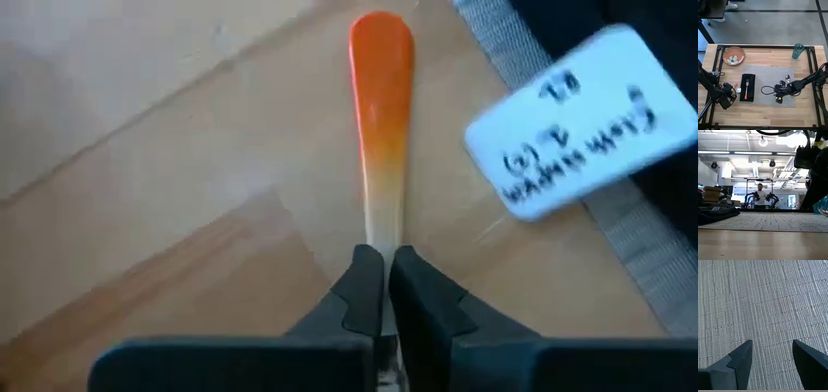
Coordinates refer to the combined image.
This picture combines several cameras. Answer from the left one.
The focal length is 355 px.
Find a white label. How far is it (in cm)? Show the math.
Position in the image: (577, 123)
Endpoints: (539, 73), (616, 180)
Span in pixels = sqrt((616 - 539)^2 + (180 - 73)^2) = 132 px
True span ≈ 3.7 cm
Distance = focal length * true span / span in pixels = 355 * 3.7 / 132 = 10.0 cm
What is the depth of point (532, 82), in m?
0.105
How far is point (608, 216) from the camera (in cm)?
11.0
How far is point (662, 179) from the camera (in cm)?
10.8
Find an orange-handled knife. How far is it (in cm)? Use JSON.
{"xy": [380, 109], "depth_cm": 11.2}
